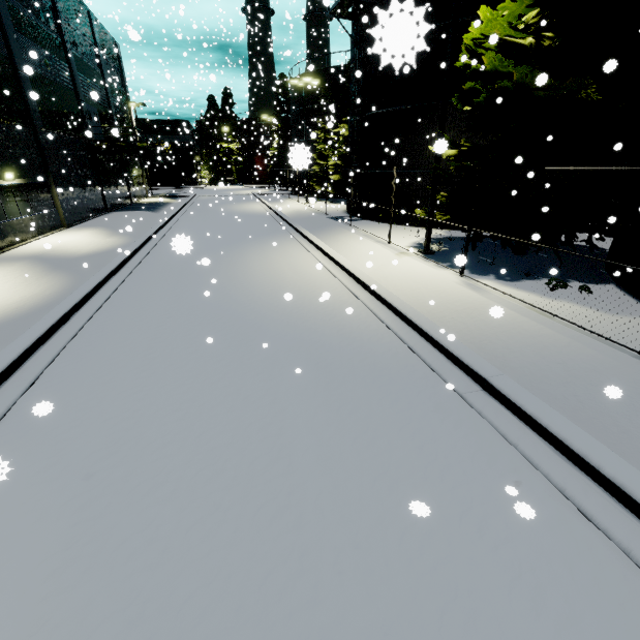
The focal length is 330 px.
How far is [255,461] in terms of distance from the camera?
3968mm

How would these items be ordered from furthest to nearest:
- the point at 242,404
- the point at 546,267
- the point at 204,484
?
the point at 546,267 > the point at 242,404 > the point at 204,484

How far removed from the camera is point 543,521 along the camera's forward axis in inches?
129

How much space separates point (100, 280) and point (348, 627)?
1033 cm

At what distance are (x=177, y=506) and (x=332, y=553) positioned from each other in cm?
167

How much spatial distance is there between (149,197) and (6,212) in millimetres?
27543

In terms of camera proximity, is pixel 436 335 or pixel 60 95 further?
pixel 60 95

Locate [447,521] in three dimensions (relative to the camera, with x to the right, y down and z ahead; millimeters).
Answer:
(1260, 1993, 3289)

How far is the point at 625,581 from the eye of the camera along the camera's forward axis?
9.19 feet

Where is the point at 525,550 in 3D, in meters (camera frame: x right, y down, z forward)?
(1.88, 2.10, 3.03)

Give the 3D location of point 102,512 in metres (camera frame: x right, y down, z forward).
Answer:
(-2.22, 1.96, 3.41)

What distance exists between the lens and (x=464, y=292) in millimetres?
9014

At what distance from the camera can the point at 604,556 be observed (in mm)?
2986

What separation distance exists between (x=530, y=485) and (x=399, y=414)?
5.47 feet

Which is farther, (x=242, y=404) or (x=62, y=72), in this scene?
(x=62, y=72)

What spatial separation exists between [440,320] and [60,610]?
7.56 metres

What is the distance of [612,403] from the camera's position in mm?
4873

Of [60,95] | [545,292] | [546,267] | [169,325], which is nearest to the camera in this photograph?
[169,325]

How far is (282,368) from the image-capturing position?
19.1 ft

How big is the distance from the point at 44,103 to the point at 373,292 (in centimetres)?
2285

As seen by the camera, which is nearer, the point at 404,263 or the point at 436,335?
the point at 436,335

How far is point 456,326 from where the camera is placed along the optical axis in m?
7.58

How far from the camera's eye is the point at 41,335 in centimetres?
654
